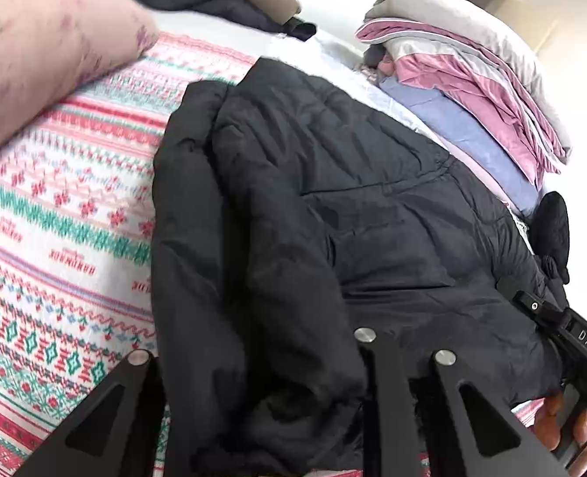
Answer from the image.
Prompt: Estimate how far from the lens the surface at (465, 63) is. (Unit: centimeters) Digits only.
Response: 48.3

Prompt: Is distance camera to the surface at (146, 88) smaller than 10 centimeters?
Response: no

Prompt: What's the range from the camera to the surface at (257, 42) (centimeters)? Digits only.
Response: 47.7

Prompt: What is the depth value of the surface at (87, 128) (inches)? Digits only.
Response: 7.4

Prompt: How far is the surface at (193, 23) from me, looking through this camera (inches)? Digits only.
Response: 16.4

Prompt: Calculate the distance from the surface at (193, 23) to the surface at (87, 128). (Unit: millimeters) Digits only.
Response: 428

